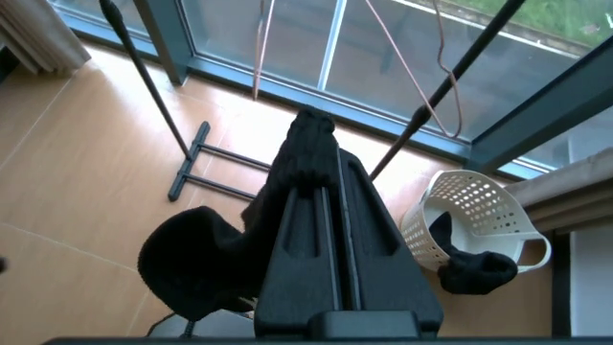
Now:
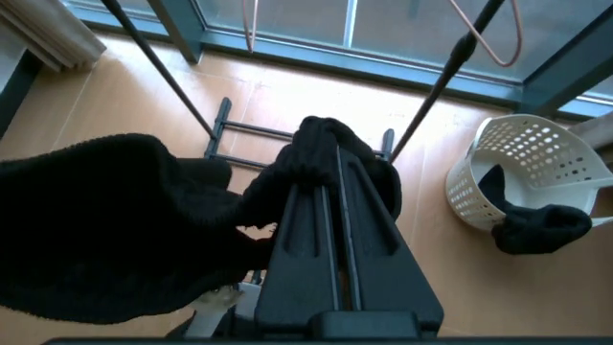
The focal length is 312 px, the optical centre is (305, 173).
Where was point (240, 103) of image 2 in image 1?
[219, 128]
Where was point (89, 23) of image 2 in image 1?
[77, 32]
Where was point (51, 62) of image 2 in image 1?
[29, 63]
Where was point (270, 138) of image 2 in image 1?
[244, 165]
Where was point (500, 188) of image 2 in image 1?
[447, 233]
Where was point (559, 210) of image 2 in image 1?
[493, 256]
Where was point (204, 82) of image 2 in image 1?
[185, 104]
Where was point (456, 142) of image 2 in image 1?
[413, 188]
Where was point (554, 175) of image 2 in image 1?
[491, 226]
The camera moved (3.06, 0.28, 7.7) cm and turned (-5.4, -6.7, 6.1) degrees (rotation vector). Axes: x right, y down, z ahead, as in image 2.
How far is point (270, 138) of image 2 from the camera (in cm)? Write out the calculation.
In image 1: (244, 165)
Lens distortion: small
Corrected for the turn = (244, 165) rotated by (5.4, 6.7, -6.1) degrees = (279, 140)
Parallax in x = 279 - 270 = 9 px, too small to triangulate
Depth ≈ 136.8 cm
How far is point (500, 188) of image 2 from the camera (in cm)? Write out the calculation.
In image 1: (447, 233)
Lens distortion: small
Corrected for the turn = (447, 233) rotated by (5.4, 6.7, -6.1) degrees = (496, 188)
Parallax in x = 496 - 500 = -4 px, too small to triangulate
Depth ≈ 124.9 cm
